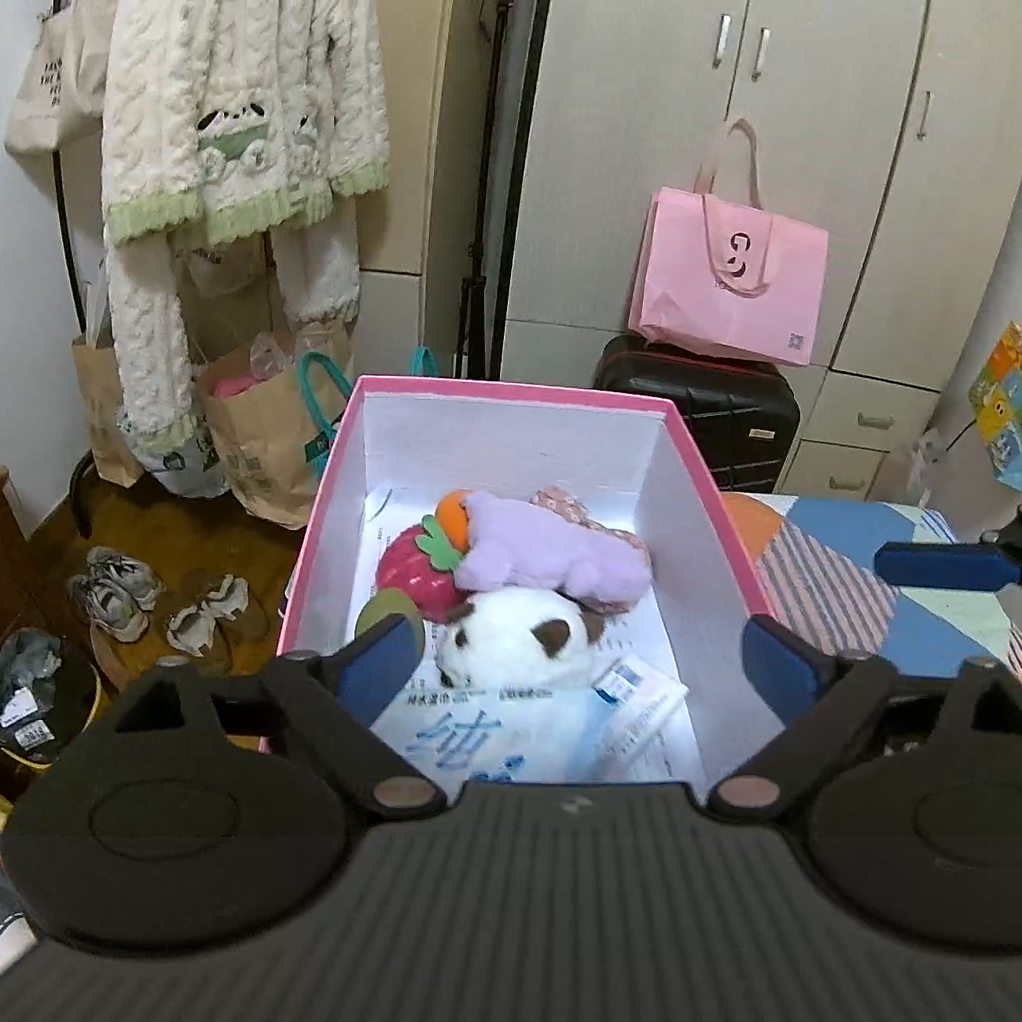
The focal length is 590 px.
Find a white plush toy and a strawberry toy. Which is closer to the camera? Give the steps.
White plush toy: pixel (507, 637), depth ≈ 25.7 cm
Strawberry toy: pixel (419, 562), depth ≈ 32.2 cm
Compare the depths: 25.7 < 32.2
Answer: white plush toy
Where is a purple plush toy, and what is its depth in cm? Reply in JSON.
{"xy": [520, 544], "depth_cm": 28.9}
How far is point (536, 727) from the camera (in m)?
0.222
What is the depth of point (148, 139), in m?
0.447
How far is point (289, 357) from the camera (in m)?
0.948
